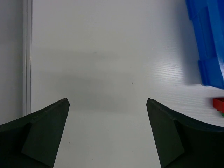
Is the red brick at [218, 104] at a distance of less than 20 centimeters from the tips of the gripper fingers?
no
